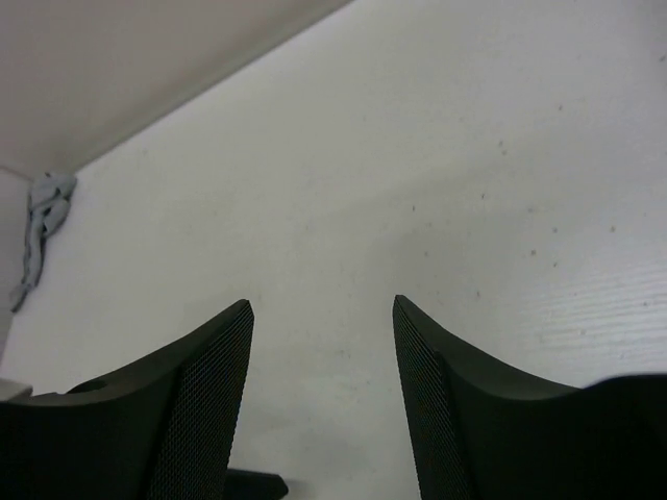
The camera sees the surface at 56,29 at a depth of 50.0 centimetres.
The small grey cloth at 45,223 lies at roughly 66.9 centimetres from the camera.
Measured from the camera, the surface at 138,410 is 6.5 centimetres away.
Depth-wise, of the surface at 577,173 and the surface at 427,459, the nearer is the surface at 427,459.
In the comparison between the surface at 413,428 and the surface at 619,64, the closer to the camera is the surface at 413,428.
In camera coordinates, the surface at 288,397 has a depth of 32.6 centimetres.
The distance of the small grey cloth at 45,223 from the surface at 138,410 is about 75.5 centimetres.
